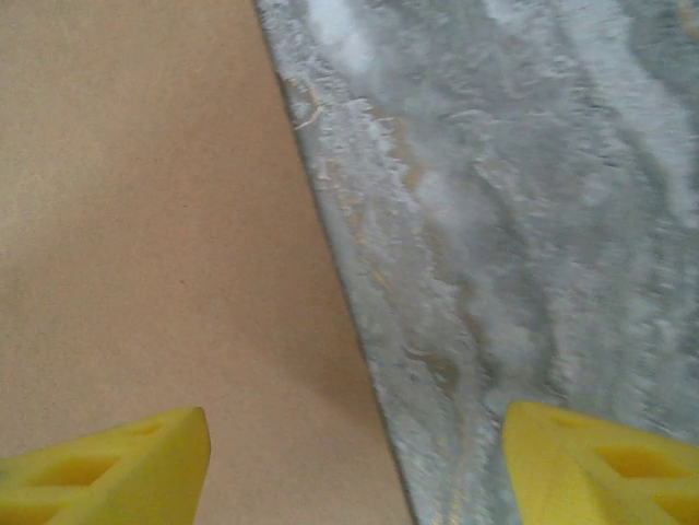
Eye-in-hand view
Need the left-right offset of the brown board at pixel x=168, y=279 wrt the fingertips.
left: 5.9 cm
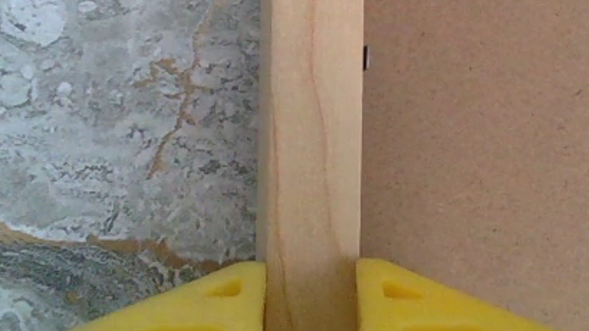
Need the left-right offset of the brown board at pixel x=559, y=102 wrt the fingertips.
right: 5.0 cm
